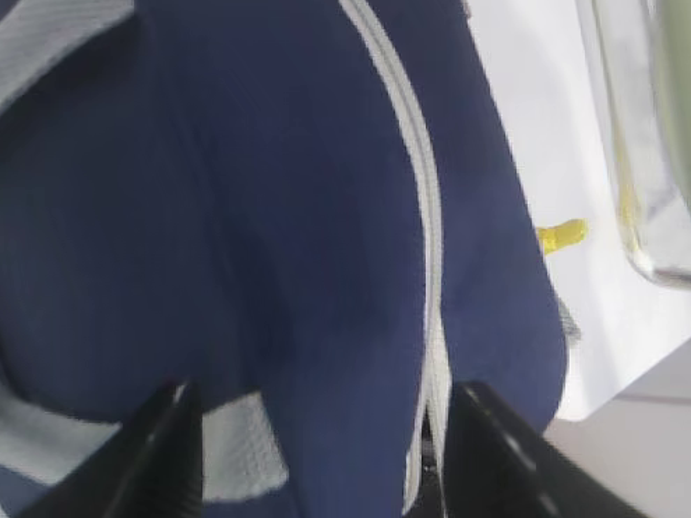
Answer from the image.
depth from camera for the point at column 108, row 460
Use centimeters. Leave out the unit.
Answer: 8.8
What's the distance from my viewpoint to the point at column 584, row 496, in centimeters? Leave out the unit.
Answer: 8.4
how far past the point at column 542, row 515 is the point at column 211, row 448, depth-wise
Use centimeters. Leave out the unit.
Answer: 4.4
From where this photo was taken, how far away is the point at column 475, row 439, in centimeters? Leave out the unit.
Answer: 10.3
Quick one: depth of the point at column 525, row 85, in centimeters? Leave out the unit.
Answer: 56.0
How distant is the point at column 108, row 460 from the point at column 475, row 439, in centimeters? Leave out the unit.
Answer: 5.2
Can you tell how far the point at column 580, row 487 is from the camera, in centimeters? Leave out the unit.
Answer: 8.5
